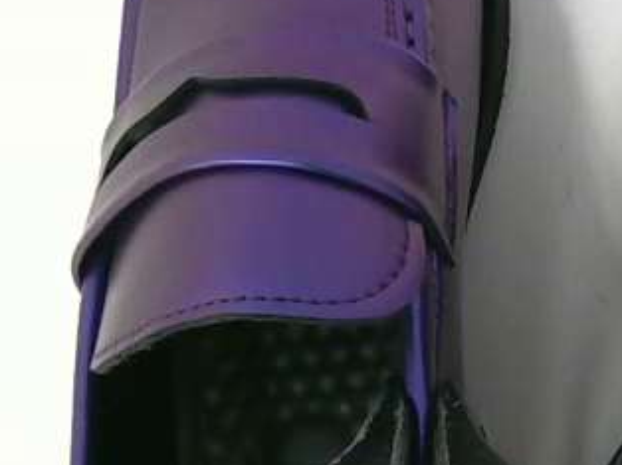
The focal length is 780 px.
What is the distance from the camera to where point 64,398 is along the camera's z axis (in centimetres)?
25.9

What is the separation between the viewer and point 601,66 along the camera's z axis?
198 mm

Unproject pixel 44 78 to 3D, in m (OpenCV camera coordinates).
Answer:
(-0.083, -0.048, 0.264)

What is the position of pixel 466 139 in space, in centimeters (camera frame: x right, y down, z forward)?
(3.6, -2.1, 17.8)

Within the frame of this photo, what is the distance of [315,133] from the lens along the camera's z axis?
14.7cm

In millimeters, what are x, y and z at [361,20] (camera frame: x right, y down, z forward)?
(11, -44, 165)

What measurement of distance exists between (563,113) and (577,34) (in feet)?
0.069

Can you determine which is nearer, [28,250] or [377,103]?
[377,103]

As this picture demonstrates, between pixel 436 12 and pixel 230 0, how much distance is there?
0.147 feet

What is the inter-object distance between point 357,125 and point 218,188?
2.8 centimetres

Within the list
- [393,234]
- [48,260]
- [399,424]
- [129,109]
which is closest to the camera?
[399,424]

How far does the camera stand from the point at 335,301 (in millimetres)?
124

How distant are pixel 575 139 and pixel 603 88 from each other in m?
0.015

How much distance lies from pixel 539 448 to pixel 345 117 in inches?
4.33

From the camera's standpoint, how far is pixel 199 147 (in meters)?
0.150

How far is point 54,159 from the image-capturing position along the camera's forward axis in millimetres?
262

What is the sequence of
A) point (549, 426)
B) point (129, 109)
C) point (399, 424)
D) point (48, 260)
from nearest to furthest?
point (399, 424) < point (129, 109) < point (549, 426) < point (48, 260)

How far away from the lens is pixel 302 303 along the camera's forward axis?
0.124 m

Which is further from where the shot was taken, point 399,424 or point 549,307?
point 549,307

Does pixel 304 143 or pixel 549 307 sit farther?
pixel 549 307

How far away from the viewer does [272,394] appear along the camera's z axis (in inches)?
6.79

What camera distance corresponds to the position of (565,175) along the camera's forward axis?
20.1cm

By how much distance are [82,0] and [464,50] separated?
0.134 m
